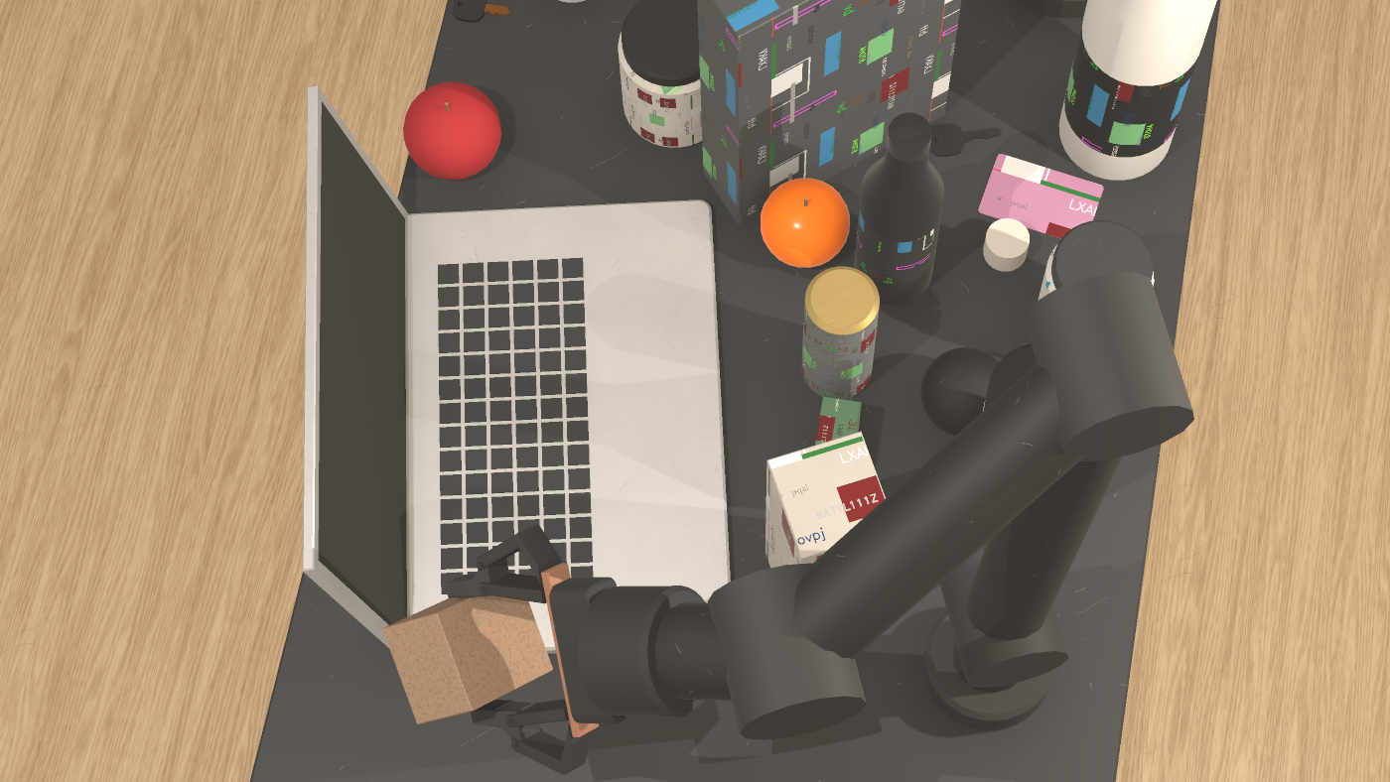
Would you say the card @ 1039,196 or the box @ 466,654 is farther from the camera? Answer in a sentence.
Seen from the camera, of the card @ 1039,196 and the box @ 466,654 the further one is the card.
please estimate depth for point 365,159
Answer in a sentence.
Measured from the camera, point 365,159 is 1.97 metres away.
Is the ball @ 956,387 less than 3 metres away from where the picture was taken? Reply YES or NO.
YES
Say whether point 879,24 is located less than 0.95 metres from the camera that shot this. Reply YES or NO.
NO
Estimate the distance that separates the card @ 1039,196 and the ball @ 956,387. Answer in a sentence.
Measured point to point, the card @ 1039,196 and the ball @ 956,387 are 0.21 metres apart.
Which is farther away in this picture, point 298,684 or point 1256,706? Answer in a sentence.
Between point 298,684 and point 1256,706, the greater distance from the camera belongs to point 1256,706.
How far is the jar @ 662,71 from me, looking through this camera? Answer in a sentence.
The range from the camera to the jar @ 662,71 is 2.00 metres.
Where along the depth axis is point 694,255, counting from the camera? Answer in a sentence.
Point 694,255 appears at a camera distance of 2.05 metres.
